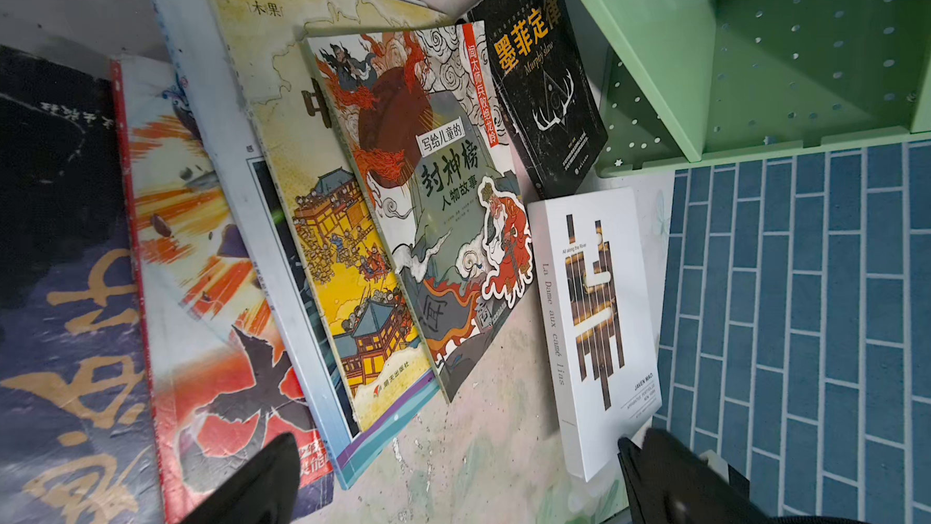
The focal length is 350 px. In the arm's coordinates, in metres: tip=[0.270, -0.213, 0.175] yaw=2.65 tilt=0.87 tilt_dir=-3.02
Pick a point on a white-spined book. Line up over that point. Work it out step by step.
White-spined book: at (584, 228)
Spot straight below the gripper: (297, 346)
Offset right in the picture ≈ 0.292 m
Offset up in the picture ≈ 0.062 m
Picture right, in the arm's axes = (cos(yaw), sin(yaw)) = (cos(2.65), sin(2.65)) = (-0.882, 0.472)
Picture up, in the arm's axes = (-sin(yaw), cos(yaw)) = (-0.472, -0.882)
Move = offset right × picture right + offset up × picture up = 0.292 × (-0.882, 0.472) + 0.062 × (-0.472, -0.882) = (-0.287, 0.083) m
Goal = tip + move = (0.270, -0.213) + (-0.287, 0.083) = (-0.017, -0.130) m
Length of the move = √((-0.287)² + 0.083²) = 0.299 m
Lined up to begin with (within 0.02 m)? 0.299 ≥ 0.02, so no
